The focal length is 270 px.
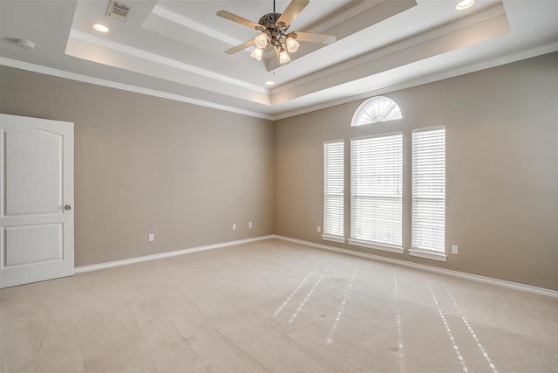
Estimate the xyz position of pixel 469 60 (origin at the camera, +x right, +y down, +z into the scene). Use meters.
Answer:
(2.46, -1.62, 3.51)

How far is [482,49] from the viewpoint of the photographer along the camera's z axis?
3201 mm

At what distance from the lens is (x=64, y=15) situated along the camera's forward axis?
2598 millimetres

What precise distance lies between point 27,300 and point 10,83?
8.90ft

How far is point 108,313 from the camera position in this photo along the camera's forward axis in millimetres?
2744

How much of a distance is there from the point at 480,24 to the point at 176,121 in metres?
4.59

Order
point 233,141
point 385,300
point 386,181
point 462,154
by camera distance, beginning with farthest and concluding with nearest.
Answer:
point 233,141, point 386,181, point 462,154, point 385,300

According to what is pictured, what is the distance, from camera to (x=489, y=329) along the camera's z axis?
2.43 meters

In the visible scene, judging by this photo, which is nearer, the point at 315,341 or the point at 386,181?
the point at 315,341

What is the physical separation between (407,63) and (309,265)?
3217 millimetres

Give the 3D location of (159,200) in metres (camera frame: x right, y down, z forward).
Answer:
(-2.09, 0.25, 4.78)

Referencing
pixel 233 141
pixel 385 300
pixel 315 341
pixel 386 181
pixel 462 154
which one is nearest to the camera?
pixel 315 341

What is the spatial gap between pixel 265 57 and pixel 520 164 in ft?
12.5

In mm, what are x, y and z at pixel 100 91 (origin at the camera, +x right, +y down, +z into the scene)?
(-2721, -1451, 4148)

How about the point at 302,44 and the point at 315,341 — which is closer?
the point at 315,341

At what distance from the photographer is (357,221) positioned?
5.04 meters

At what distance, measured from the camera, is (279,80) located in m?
4.98

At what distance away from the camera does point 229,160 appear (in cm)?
575

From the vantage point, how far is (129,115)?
444 cm

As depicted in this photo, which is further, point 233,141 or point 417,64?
point 233,141

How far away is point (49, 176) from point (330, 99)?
4569 millimetres

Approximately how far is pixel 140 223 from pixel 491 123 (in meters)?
5.39

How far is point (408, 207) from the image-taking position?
14.2 ft
